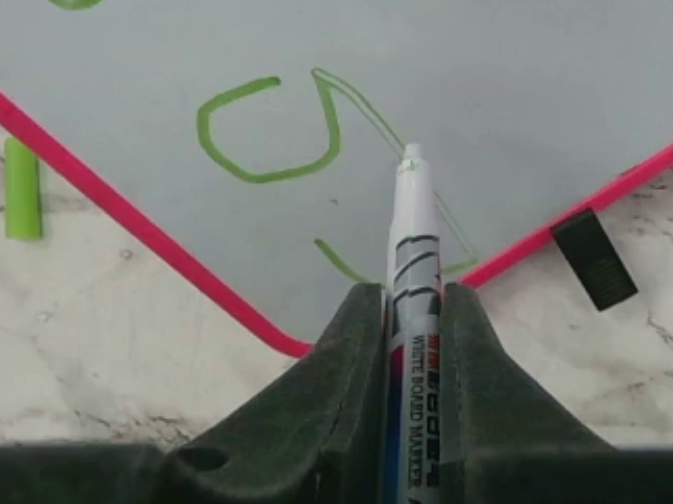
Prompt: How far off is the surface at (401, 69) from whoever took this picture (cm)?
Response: 19.9 cm, roughly.

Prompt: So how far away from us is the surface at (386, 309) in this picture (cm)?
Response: Around 13.9 cm.

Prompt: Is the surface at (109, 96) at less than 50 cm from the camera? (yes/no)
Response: Yes

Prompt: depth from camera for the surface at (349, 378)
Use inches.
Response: About 4.1 in.

